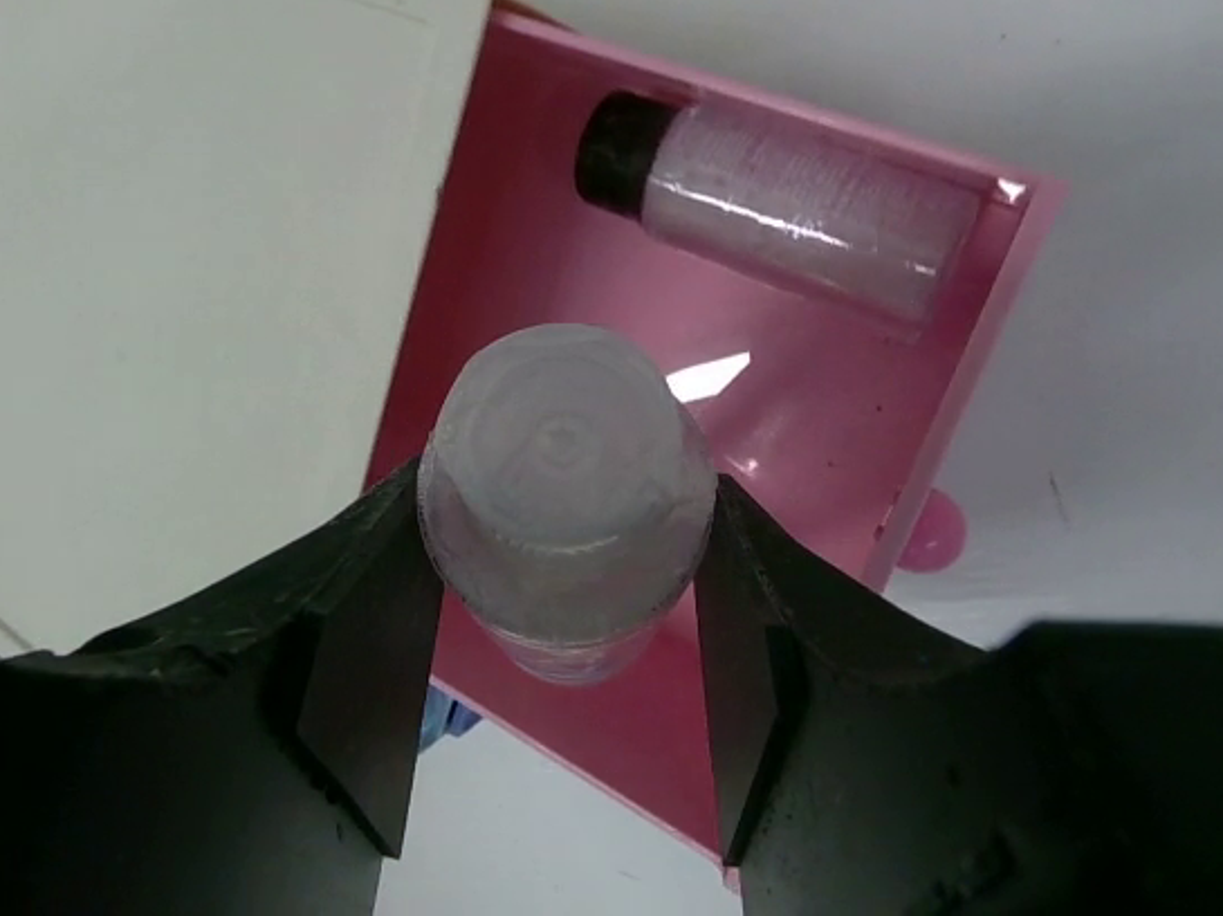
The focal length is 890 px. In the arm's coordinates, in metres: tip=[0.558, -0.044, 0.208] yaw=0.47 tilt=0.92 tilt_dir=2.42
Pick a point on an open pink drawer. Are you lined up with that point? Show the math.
Open pink drawer: pixel (833, 398)
Spot straight below the gripper: (815, 410)
Error right in the picture ≈ 0.007 m
Error up in the picture ≈ 0.004 m
Picture right, in the arm's axes = (cos(yaw), sin(yaw)) = (cos(0.47), sin(0.47)) = (0.892, 0.453)
Picture up, in the arm's axes = (-sin(yaw), cos(yaw)) = (-0.453, 0.892)
Move = error right × picture right + error up × picture up = 0.007 × (0.892, 0.453) + 0.004 × (-0.453, 0.892) = (0.004, 0.007) m
New position = tip + move = (0.558, -0.044) + (0.004, 0.007) = (0.562, -0.037) m
Length of the move = √(0.004² + 0.007²) = 0.008 m
Lined up (within 0.02 m)? 0.008 < 0.02, so yes
